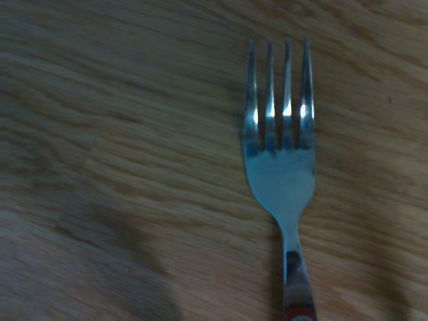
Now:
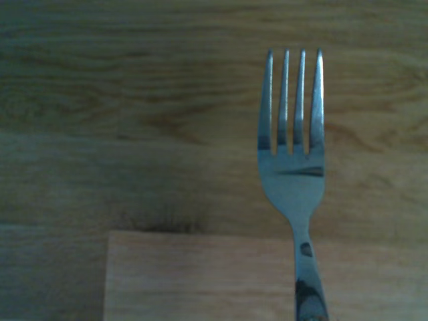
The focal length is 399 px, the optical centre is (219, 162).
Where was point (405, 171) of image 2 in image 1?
out of view
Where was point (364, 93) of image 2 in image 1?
[410, 283]
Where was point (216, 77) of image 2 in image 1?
[216, 191]
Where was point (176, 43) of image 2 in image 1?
[180, 127]
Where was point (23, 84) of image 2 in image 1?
out of view
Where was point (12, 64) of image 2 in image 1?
out of view
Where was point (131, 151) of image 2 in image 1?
[66, 255]
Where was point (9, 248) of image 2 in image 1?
out of view
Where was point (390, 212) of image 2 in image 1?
out of view
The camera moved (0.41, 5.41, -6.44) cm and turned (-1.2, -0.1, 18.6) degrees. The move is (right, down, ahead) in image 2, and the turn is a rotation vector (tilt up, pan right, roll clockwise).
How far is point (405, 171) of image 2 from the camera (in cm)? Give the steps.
In image 1: out of view, so can't triangulate
Depth by eye ≈ 21.3 cm
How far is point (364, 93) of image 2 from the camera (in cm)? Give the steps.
In image 1: (410, 283)
Lens distortion: small
Without the rotation = (410, 283) rotated by (1.2, 0.1, -18.6) degrees = (437, 207)
Parallax in y = 207 - 93 = 114 px
Pixels from centre = 207 - 162 = 45 px
Depth = (focal length * move down - pixels from centre * move ahead) / parallax = (399 * 5.41 - 45 * (-6.44)) / 114 = (2158.59 - (-289.8)) / 114 = 2448.39 / 114 = 21.5 cm
